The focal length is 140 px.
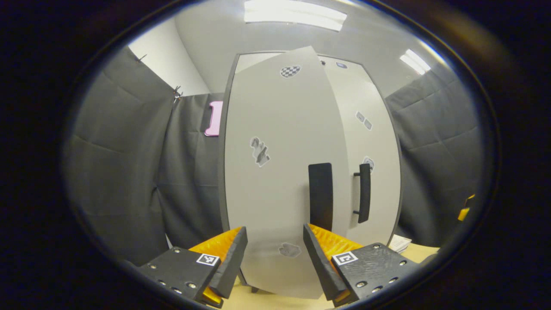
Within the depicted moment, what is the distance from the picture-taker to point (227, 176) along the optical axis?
0.29m

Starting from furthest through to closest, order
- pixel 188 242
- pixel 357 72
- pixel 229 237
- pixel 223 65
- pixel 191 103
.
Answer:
pixel 223 65, pixel 191 103, pixel 188 242, pixel 357 72, pixel 229 237

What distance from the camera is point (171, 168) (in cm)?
70.8

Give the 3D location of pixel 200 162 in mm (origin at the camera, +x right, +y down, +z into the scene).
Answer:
(-465, 37, 770)

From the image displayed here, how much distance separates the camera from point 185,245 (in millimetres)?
595

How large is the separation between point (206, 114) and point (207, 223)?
0.85 metres

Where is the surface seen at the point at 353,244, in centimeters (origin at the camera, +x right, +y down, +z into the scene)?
(6.9, 8.6, 8.2)

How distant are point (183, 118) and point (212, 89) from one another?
6.792ft

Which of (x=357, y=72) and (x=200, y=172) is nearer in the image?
(x=357, y=72)

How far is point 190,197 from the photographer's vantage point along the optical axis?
696 mm

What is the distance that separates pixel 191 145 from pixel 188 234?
67.6 centimetres

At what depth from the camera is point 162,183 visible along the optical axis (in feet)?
2.15

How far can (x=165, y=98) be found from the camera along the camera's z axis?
734 millimetres

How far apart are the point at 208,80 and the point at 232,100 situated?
253.3cm

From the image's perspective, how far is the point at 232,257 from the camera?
77 millimetres

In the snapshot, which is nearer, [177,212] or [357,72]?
[357,72]

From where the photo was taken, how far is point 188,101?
88.6 centimetres

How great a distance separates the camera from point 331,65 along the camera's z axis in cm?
37.7

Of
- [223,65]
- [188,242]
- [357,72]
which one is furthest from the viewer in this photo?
[223,65]

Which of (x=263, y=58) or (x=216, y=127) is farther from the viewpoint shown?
(x=216, y=127)

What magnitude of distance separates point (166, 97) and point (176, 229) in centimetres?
112.1

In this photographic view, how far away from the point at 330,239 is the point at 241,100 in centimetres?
36.4

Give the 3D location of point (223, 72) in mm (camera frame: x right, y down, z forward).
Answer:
(-921, -1723, 1881)
